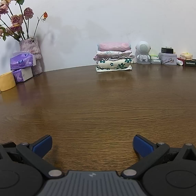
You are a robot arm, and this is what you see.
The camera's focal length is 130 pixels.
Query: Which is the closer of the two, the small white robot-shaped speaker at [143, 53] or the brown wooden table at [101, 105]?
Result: the brown wooden table
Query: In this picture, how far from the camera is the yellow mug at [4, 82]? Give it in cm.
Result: 49.7 centimeters
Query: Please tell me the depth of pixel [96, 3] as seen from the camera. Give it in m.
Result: 0.620 meters
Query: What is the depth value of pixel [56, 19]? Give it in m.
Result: 0.676 meters
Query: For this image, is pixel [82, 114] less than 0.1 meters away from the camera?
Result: no
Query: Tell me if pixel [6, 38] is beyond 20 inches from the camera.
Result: yes
